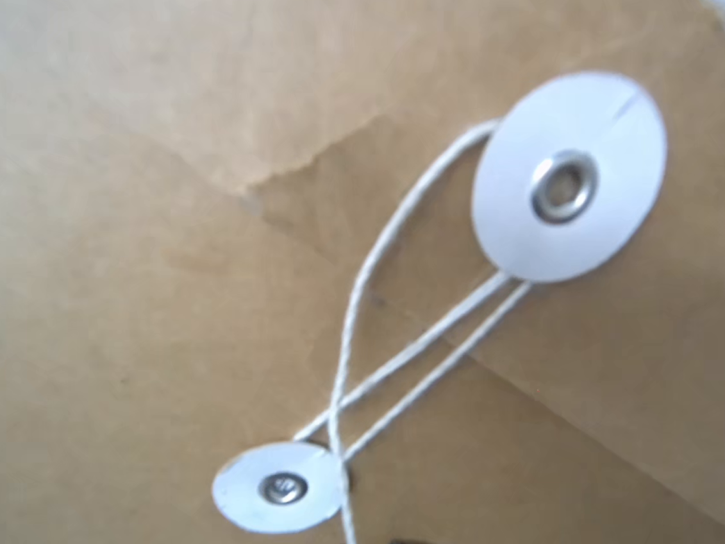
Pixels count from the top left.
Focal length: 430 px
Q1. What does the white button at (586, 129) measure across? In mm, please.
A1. Roughly 25 millimeters.

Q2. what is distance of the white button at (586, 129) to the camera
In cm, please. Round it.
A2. It's about 6 centimeters away.

